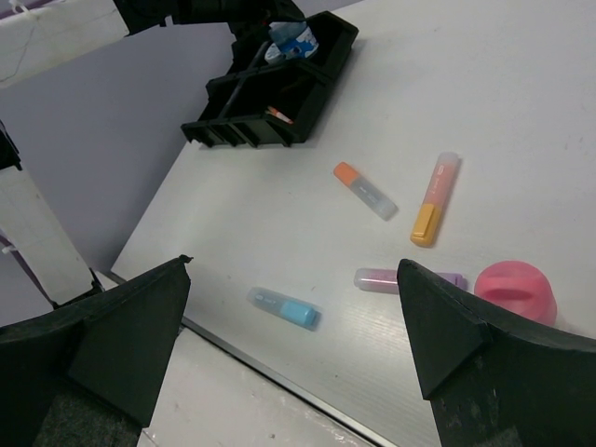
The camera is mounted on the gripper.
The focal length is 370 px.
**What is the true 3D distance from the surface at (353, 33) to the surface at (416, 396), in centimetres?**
approx. 57.1 centimetres

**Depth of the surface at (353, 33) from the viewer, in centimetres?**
approx. 63.2 centimetres

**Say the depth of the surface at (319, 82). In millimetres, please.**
approx. 593 millimetres

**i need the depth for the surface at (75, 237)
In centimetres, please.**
approx. 78.5 centimetres

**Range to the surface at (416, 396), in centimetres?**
approx. 33.2 centimetres

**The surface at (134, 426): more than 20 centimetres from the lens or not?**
no

